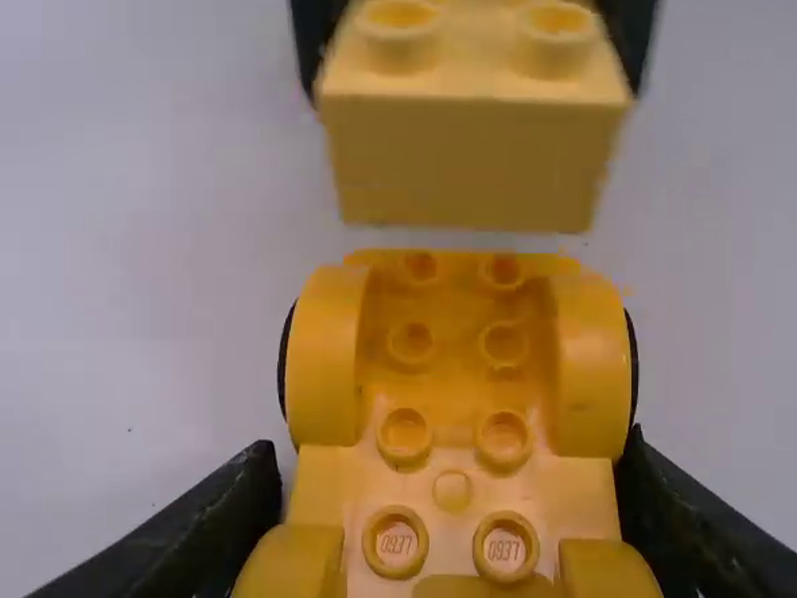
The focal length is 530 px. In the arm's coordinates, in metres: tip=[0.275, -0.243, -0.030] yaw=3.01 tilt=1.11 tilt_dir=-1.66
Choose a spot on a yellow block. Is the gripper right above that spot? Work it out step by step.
Yellow block: pixel (475, 103)
Spot straight below the gripper: (443, 470)
Gap right in the picture ~ 0.009 m
Gap up in the picture ~ 0.017 m
Picture right, in the arm's axes = (cos(yaw), sin(yaw)) = (cos(3.01), sin(3.01)) = (-0.991, 0.131)
Picture up, in the arm's axes = (-sin(yaw), cos(yaw)) = (-0.131, -0.991)
Move = gap right * picture right + gap up * picture up = 0.009 * (-0.991, 0.131) + 0.017 * (-0.131, -0.991) = (-0.011, -0.016) m
Target = tip + move = (0.275, -0.243) + (-0.011, -0.016) = (0.264, -0.259) m
Distance to move = sqrt((-0.011)**2 + (-0.016)**2) = 0.019 m
Lined up (within 0.02 m)? 0.019 < 0.02, so yes
